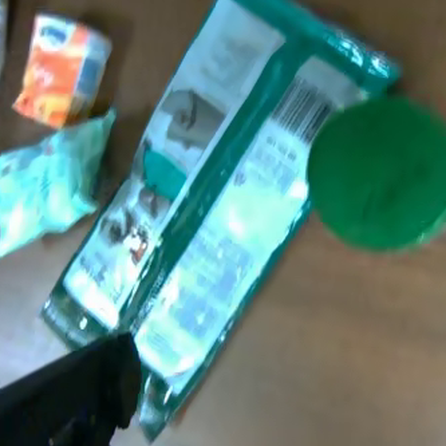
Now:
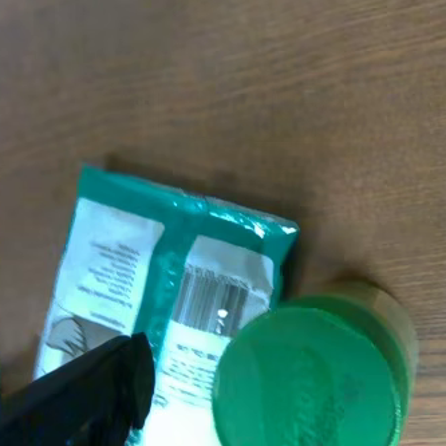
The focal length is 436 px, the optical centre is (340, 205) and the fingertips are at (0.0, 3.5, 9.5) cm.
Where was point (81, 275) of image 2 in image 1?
[205, 59]
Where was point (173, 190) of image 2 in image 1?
[302, 11]
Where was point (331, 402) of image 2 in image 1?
[402, 174]
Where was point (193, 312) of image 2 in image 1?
[288, 116]
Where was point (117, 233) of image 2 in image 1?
[245, 33]
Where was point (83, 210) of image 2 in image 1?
[222, 6]
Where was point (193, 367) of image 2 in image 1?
[275, 159]
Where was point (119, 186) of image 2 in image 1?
out of view
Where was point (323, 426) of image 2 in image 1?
[391, 190]
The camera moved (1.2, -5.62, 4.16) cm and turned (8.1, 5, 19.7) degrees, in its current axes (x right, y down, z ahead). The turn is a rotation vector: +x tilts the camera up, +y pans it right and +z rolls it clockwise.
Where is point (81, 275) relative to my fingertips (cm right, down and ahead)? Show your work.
Same point in image 1: (205, 59)
Lens distortion: small
Without the rotation = (205, 59) rotated by (-8.1, -5, -19.7) degrees = (136, 180)
Parallax in y = 180 - 275 = -95 px
Pixels from centre = 180 - 205 = -25 px
Depth = (focal length * move down - pixels from centre * move ahead) / parallax = (436 * (-5.62) - (-25) * 4.16) / (-95) = (-2450.32 - (-104)) / (-95) = -2346.32 / (-95) = 24.7 cm
Right of the camera = (x - centre x) * depth / focal length = (81 - 340) * 24.7 / 436 = -14.7 cm
Down from the camera = (y - centre y) * depth / focal length = (275 - 205) * 24.7 / 436 = 4.0 cm
Offset = (right, down, depth) - fingertips = (-14.7, 4.0, 24.7) - (0.0, 3.5, 9.5) = (-14.7, 0.5, 15.2) cm
Would the fingertips close on that exact spot? no
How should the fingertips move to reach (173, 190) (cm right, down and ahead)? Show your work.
Same point in image 1: (302, 11)
Lens distortion: small
Without the rotation = (302, 11) rotated by (-8.1, -5, -19.7) degrees = (215, 106)
Parallax in y = 106 - 190 = -84 px
Pixels from centre = 106 - 205 = -99 px
Depth = (focal length * move down - pixels from centre * move ahead) / parallax = (436 * (-5.62) - (-99) * 4.16) / (-84) = (-2450.32 - (-411.84)) / (-84) = -2038.48 / (-84) = 24.3 cm
Right of the camera = (x - centre x) * depth / focal length = (173 - 340) * 24.3 / 436 = -9.3 cm
Down from the camera = (y - centre y) * depth / focal length = (190 - 205) * 24.3 / 436 = -0.8 cm
Offset = (right, down, depth) - fingertips = (-9.3, -0.8, 24.3) - (0.0, 3.5, 9.5) = (-9.3, -4.3, 14.8) cm
Would the fingertips close on that exact spot? no
